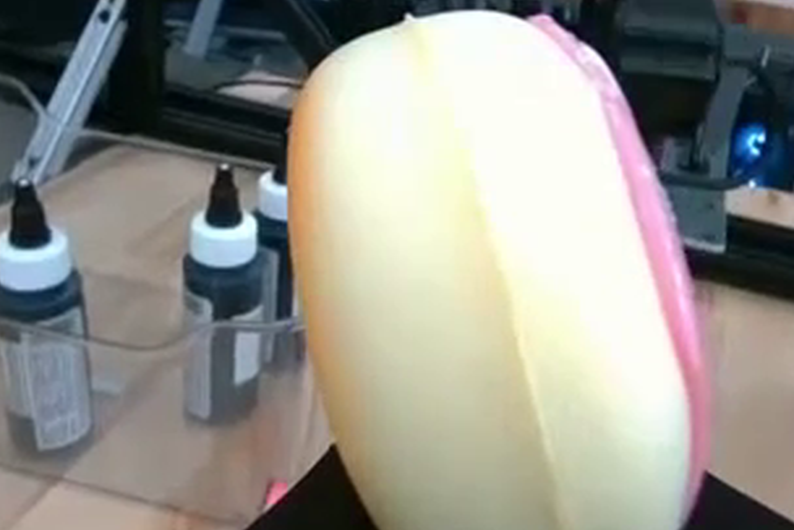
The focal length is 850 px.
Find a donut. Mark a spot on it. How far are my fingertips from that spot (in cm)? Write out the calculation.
Where the fingertips would meet: at (491, 381), depth ≈ 10.9 cm
Donut: at (484, 241), depth ≈ 6.8 cm
Forward = object depth - fingertip depth = 6.8 - 10.9 = -4.1 cm
Right of the fingertips ≈ -0.4 cm
Down from the fingertips ≈ -1.8 cm
Distance = √(forward² + right² + down²) = √((-4.1)² + (-0.4)² + (-1.8)²) = 4.5 cm
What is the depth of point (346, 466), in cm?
6.9
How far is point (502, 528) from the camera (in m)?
0.06
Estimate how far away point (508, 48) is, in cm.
8.0
